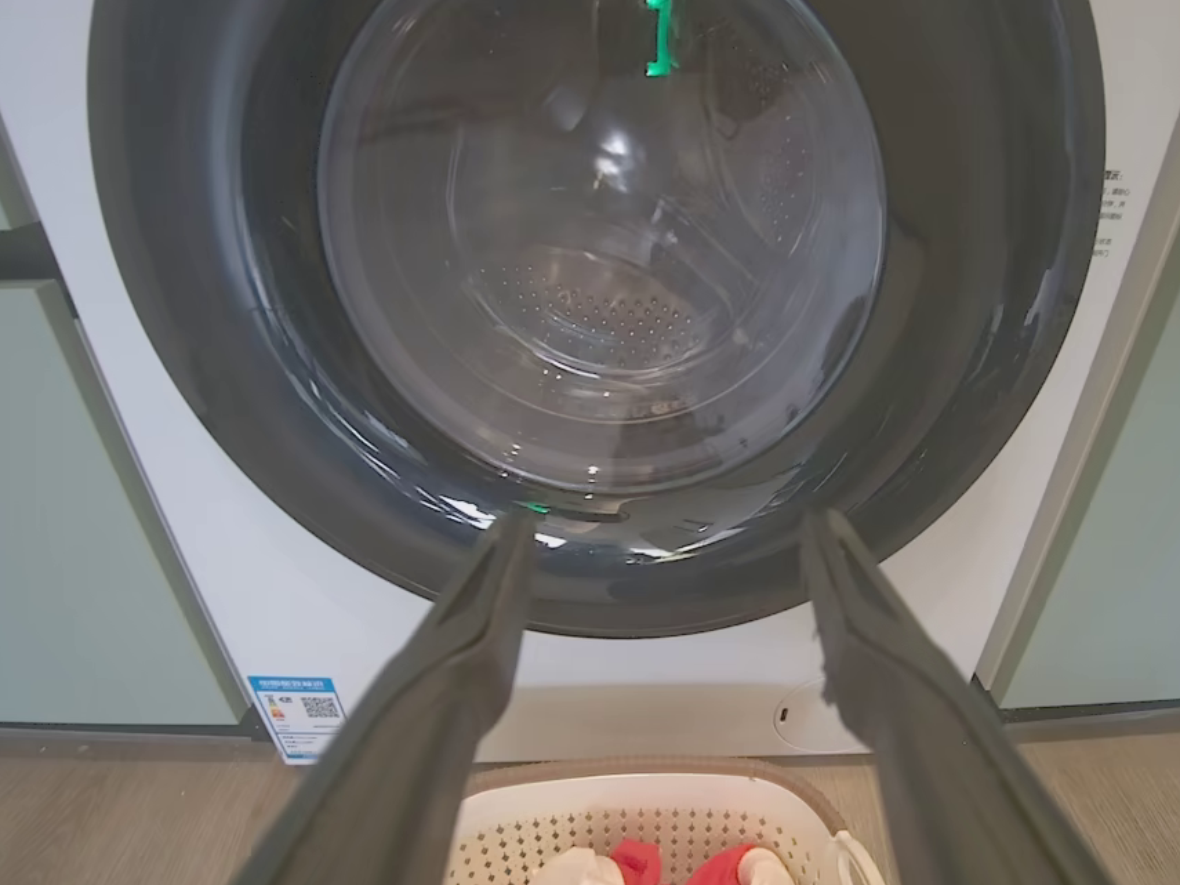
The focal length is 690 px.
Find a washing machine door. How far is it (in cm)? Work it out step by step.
Position in the image: (224, 316)
Edge pixels: (134, 305), (1075, 305)
Size in the image = 1075 - 134 = 941 px
Real size: about 47.5 cm
Distance from the camera = focal length * real size / size in the image = 690 * 47.5 / 941 = 34.8 cm
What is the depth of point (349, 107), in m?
0.34
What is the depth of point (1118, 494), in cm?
48.2
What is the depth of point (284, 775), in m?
0.63
